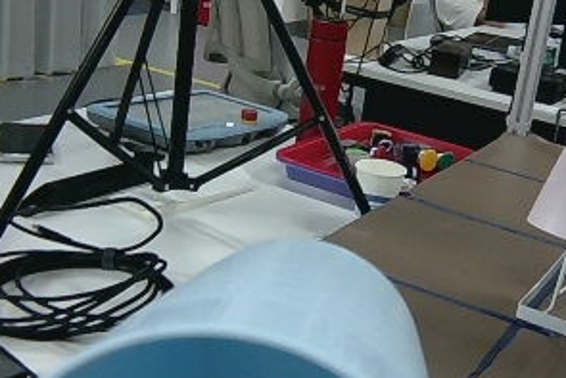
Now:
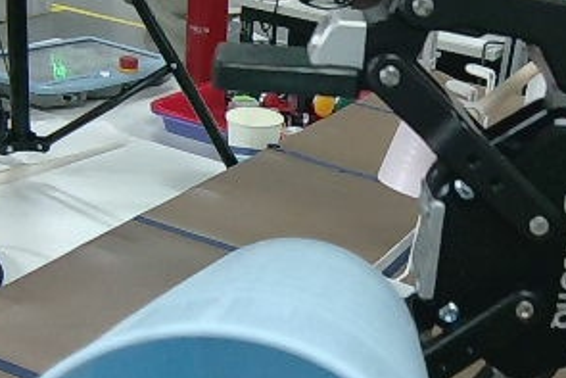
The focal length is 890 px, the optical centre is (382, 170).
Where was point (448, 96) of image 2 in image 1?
moved
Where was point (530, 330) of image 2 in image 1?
moved
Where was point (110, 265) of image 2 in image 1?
hidden
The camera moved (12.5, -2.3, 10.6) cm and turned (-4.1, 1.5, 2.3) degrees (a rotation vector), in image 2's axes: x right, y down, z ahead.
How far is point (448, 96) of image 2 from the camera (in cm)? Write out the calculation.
Match in image 1: it moved, so can't triangulate
Depth ≈ 22.5 cm
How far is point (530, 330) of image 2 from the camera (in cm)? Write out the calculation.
Match in image 1: it moved, so can't triangulate
Depth ≈ 24.1 cm
